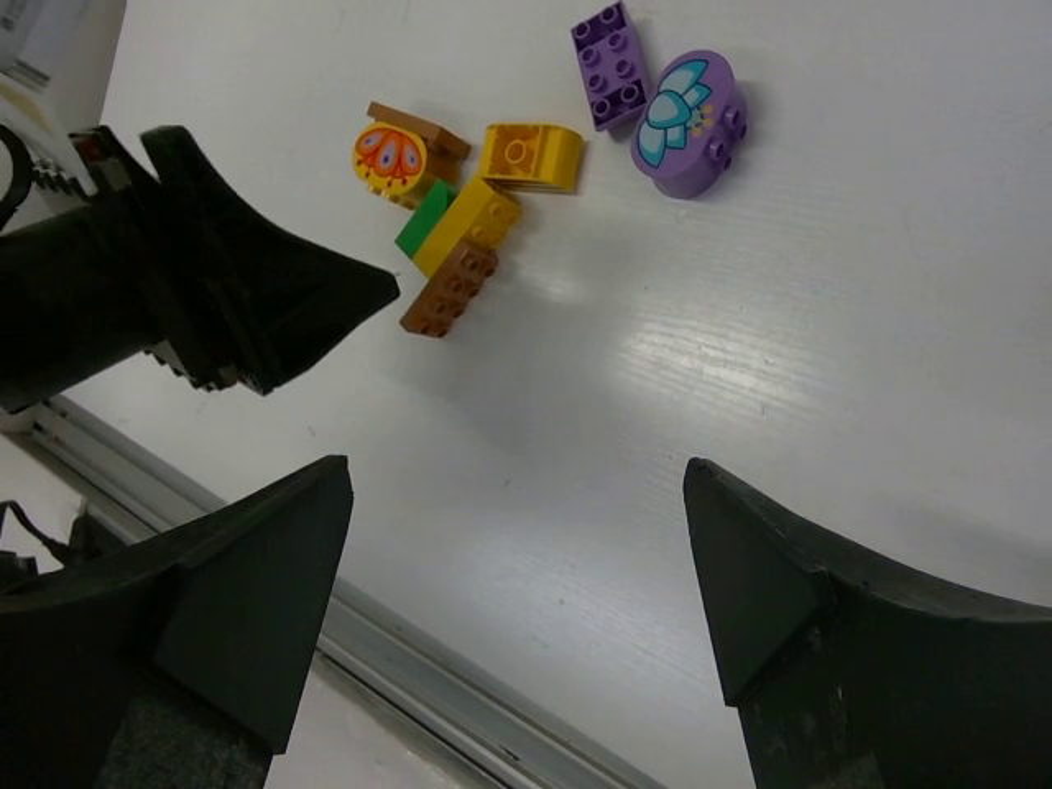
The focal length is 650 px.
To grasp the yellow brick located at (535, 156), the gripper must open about 3.5 centimeters.
